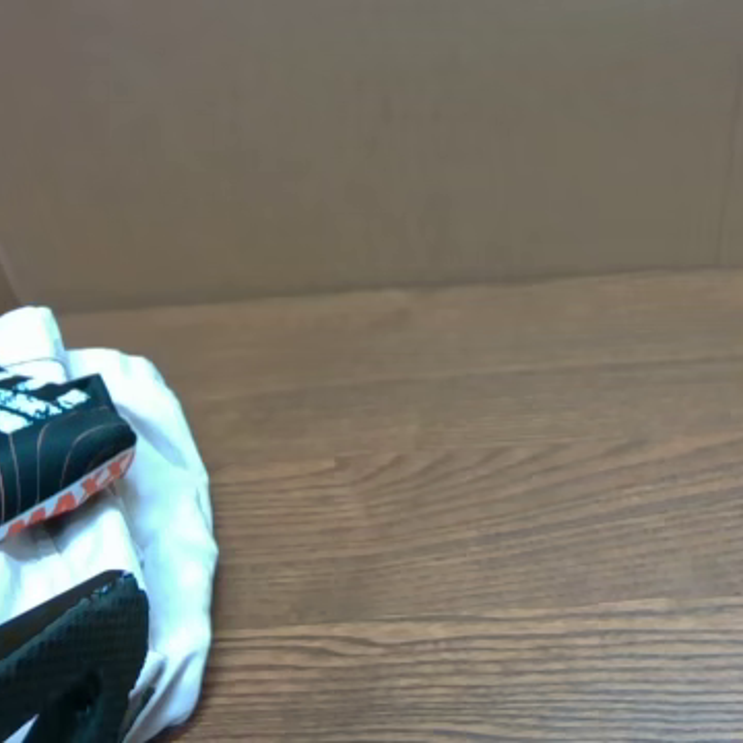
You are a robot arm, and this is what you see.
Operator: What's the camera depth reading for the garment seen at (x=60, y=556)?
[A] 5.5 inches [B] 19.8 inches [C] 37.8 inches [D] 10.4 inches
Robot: D
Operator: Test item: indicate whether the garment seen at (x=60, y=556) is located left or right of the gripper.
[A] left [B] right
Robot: A
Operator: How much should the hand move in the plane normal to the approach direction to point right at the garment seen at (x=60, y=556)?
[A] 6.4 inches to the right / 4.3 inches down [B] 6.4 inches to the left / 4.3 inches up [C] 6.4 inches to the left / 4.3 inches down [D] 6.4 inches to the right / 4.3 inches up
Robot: C
